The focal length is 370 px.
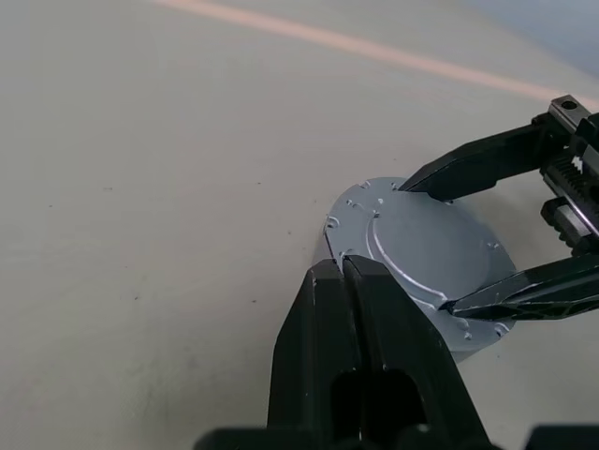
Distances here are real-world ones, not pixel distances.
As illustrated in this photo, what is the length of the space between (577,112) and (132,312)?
0.212 m

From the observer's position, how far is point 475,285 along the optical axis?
151 mm

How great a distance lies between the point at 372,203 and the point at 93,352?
12.4cm

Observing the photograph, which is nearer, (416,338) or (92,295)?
(416,338)

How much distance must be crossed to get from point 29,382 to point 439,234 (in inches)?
6.62

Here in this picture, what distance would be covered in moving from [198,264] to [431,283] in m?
0.098

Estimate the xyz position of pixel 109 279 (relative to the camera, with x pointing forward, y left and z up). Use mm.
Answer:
(148, 77, -21)

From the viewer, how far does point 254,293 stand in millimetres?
161

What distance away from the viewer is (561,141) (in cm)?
16.9

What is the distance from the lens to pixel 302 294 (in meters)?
0.080

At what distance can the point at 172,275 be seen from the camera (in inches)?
6.14

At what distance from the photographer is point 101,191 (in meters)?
0.176

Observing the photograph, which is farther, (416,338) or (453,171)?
(453,171)

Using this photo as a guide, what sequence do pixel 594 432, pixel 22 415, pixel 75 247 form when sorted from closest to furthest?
1. pixel 594 432
2. pixel 22 415
3. pixel 75 247

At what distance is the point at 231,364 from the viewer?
0.463 ft

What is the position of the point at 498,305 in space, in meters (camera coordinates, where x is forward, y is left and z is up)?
(0.133, -0.073, -0.028)

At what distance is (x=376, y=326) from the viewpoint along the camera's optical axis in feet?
0.216

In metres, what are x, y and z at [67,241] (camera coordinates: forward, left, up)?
(0.155, 0.099, -0.006)

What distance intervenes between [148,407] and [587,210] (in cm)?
19.1

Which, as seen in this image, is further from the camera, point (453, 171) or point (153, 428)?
point (453, 171)

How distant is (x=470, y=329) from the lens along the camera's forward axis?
14.0 cm

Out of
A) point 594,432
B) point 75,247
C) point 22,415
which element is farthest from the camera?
point 75,247

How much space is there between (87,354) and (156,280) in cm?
3.6
